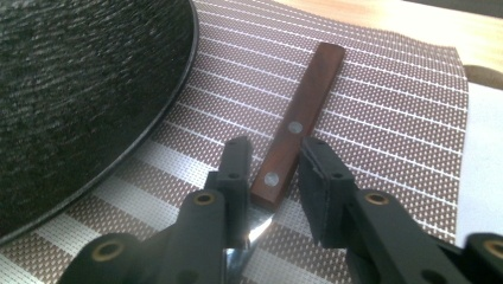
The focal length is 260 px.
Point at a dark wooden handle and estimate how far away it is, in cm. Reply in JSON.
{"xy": [269, 186], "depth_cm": 8.9}
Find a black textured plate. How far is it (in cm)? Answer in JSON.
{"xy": [99, 55], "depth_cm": 14.6}
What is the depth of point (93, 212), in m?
0.108
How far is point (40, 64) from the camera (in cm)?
14.6
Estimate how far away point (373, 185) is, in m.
0.108
